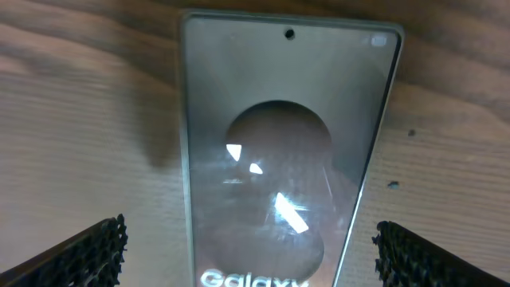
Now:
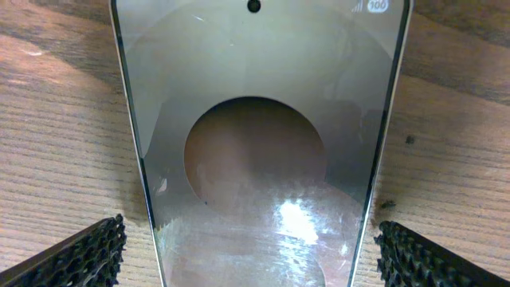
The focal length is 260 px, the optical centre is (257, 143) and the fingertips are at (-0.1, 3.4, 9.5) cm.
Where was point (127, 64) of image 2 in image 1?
[187, 73]
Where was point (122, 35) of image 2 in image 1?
[186, 52]
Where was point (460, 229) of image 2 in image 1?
[448, 203]
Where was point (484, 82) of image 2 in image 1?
[467, 90]
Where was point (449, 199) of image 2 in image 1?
[440, 180]
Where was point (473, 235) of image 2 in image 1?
[458, 208]
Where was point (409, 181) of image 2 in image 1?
[409, 165]
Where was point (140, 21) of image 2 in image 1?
[203, 41]
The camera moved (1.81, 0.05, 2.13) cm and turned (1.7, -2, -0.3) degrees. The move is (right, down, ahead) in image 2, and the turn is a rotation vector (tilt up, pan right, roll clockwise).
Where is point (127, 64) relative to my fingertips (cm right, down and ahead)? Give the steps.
In image 1: (187, 73)
Lens distortion: small
Corrected for the turn = (187, 73) rotated by (-1.7, 2, 0.3) degrees = (197, 81)
Parallax in x = 197 - 127 = 70 px
Pixels from centre = 197 - 257 = -60 px
Depth = (focal length × move right - pixels from centre × move ahead) / parallax = (260 × 1.81 - (-60) × 2.13) / 70 = (470.6 - (-127.8)) / 70 = 598.4 / 70 = 8.5 cm
Right of the camera = (x - centre x) × depth / focal length = (127 - 257) × 8.5 / 260 = -4.2 cm
Down from the camera = (y - centre y) × depth / focal length = (64 - 143) × 8.5 / 260 = -2.6 cm
Offset = (right, down, depth) - fingertips = (-4.2, -2.6, 8.5) - (-0.1, 3.4, 9.5) = (-4.1, -6.0, -1.0) cm
Would closing now pinch that exact spot? no
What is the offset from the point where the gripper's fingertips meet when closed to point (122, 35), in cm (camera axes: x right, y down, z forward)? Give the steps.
In image 1: (186, 52)
Lens distortion: small
Corrected for the turn = (186, 52) rotated by (-1.7, 2, 0.3) degrees = (197, 61)
Parallax in x = 197 - 122 = 75 px
Pixels from centre = 197 - 257 = -60 px
Depth = (focal length × move right - pixels from centre × move ahead) / parallax = (260 × 1.81 - (-60) × 2.13) / 75 = (470.6 - (-127.8)) / 75 = 598.4 / 75 = 8.0 cm
Right of the camera = (x - centre x) × depth / focal length = (122 - 257) × 8.0 / 260 = -4.2 cm
Down from the camera = (y - centre y) × depth / focal length = (35 - 143) × 8.0 / 260 = -3.3 cm
Offset = (right, down, depth) - fingertips = (-4.2, -3.3, 8.0) - (-0.1, 3.4, 9.5) = (-4.1, -6.7, -1.5) cm
Would closing now pinch that exact spot? no
